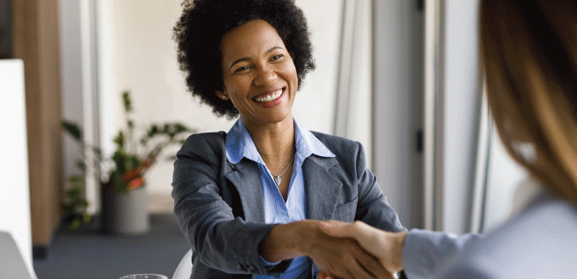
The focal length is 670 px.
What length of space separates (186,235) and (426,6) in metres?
2.95

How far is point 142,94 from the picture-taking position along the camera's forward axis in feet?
19.4

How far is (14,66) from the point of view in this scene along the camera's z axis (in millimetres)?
3551

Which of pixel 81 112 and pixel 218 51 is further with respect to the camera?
pixel 81 112

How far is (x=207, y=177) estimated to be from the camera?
1770 millimetres

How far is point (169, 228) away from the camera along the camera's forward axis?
5.56 metres

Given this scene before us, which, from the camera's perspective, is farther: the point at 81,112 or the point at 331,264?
the point at 81,112

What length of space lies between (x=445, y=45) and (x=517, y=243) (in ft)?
11.3

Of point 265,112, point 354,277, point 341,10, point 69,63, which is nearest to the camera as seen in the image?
point 354,277

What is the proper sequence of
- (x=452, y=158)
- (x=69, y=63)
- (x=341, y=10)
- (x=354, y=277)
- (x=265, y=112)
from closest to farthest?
(x=354, y=277) → (x=265, y=112) → (x=452, y=158) → (x=341, y=10) → (x=69, y=63)

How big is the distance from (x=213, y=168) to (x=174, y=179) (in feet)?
0.36

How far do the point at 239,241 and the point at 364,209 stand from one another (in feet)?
1.73

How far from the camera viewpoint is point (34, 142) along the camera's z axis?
454 cm

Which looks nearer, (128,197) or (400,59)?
(400,59)

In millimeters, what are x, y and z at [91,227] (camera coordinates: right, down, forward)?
(-1687, 750, 5700)

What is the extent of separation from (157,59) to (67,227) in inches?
64.7

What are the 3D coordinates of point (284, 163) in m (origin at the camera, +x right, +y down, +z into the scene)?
(-0.01, 0.07, 1.91)

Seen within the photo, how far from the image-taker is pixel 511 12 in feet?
2.05

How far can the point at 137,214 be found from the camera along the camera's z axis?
5.40 meters

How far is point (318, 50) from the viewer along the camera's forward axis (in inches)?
191

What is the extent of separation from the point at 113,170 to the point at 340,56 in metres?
2.05

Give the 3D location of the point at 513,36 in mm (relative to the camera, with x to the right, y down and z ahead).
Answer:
(204, -93, 618)

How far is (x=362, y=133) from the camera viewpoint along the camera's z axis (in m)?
4.52
